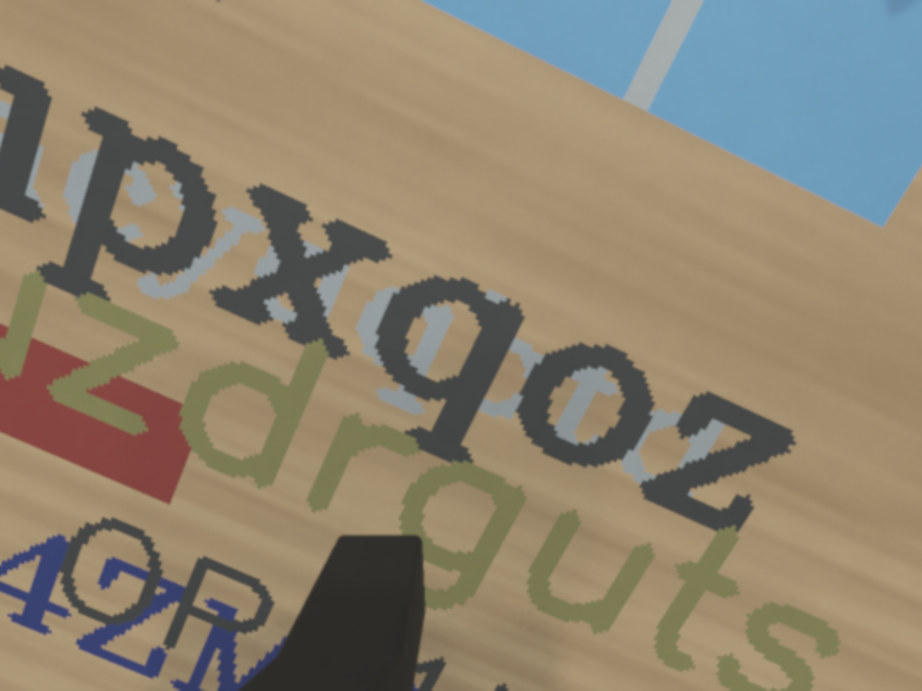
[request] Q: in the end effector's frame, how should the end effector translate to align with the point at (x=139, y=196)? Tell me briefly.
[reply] It needs 0.076 m to the left and 0.040 m up.
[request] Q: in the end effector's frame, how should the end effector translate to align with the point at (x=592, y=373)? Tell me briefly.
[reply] It needs 0.018 m to the left and 0.017 m up.
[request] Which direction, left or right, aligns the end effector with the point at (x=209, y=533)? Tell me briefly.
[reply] Looks like left.
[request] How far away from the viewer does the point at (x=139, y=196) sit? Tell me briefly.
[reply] 0.122 m from the camera.
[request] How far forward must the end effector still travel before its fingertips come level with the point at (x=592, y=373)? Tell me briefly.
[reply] I'd say 0.021 m.
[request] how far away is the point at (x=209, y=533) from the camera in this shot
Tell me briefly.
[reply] It's about 0.139 m away.
